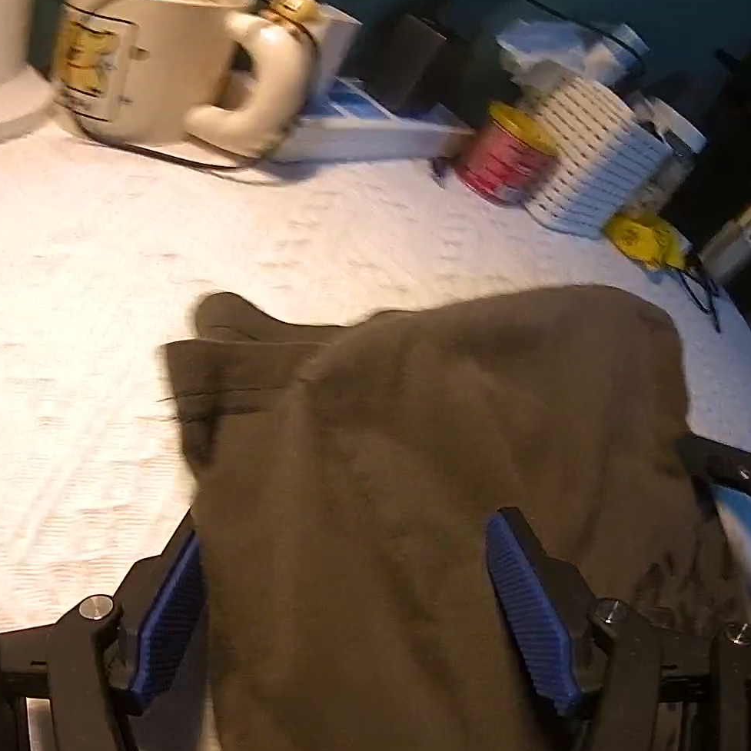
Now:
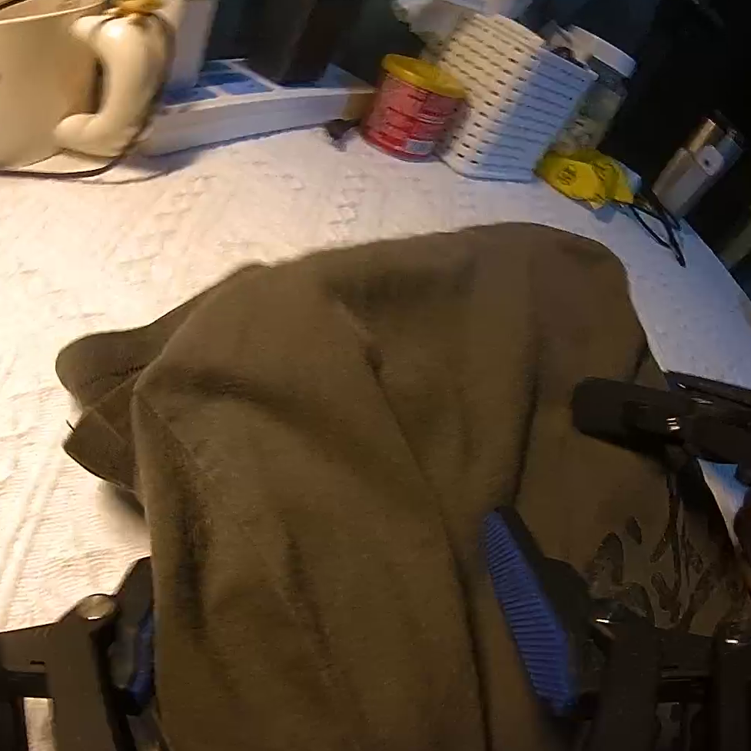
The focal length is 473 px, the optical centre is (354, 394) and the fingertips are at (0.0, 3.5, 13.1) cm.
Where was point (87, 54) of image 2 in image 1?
[232, 50]
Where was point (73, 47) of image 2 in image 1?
[221, 40]
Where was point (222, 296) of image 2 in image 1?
[378, 326]
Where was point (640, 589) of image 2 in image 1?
[670, 613]
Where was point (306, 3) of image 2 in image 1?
[434, 42]
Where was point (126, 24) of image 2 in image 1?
[283, 32]
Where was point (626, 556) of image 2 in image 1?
[663, 584]
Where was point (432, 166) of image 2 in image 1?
[517, 213]
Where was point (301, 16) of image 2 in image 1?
[427, 53]
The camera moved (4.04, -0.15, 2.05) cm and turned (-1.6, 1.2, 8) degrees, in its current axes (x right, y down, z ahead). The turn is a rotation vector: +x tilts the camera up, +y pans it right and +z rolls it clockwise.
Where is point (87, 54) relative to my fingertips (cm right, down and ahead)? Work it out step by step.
Same point in image 1: (232, 50)
Lens distortion: too large to triangulate
Estimated depth ≈ 15.1 cm
Right of the camera ≈ -12.5 cm
Down from the camera ≈ -15.9 cm
From the fingertips = (right, down, depth) − fingertips = (-12.5, -15.9, 15.1) − (0.0, 3.5, 13.1) = (-12.5, -19.4, 2.0) cm
If I closed now, would that point be between the fingertips? no
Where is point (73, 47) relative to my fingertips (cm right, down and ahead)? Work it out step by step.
Same point in image 1: (221, 40)
Lens distortion: too large to triangulate
Estimated depth ≈ 14.1 cm
Right of the camera ≈ -12.7 cm
Down from the camera ≈ -15.7 cm
From the fingertips = (right, down, depth) − fingertips = (-12.7, -15.7, 14.1) − (0.0, 3.5, 13.1) = (-12.7, -19.2, 1.0) cm
If I closed now, would that point be between the fingertips? no
